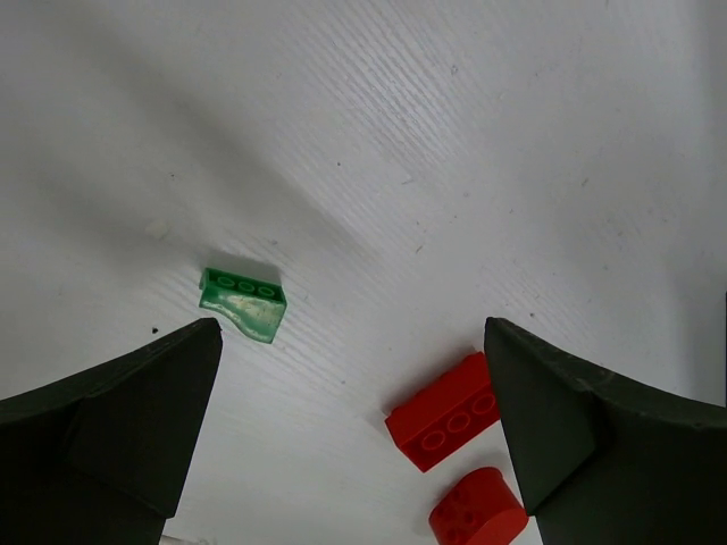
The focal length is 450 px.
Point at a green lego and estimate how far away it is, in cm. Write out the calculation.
Position in the image: (253, 303)
Opposite edges: (201, 296), (281, 316)
Apparent size = sqrt((281 - 201)^2 + (316 - 296)^2) = 82 px
Actual size ≈ 3.1 cm
Distance = focal length * actual size / apparent size = 450 * 3.1 / 82 = 17.0 cm
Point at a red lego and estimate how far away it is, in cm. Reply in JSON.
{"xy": [456, 408], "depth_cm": 22.0}
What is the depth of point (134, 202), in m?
0.153
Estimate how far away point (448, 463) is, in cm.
27.8
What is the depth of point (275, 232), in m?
0.174
